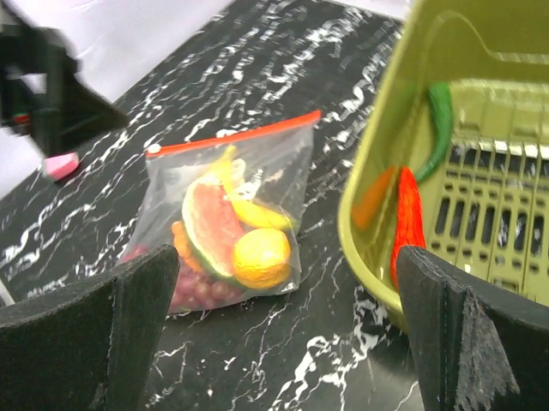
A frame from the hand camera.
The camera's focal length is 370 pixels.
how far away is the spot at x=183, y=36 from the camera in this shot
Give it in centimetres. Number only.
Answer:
75.4
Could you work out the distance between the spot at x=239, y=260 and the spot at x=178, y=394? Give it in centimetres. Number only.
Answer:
16.8
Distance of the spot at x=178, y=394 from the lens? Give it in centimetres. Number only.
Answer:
40.5
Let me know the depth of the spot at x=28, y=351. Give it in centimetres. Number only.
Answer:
7.1
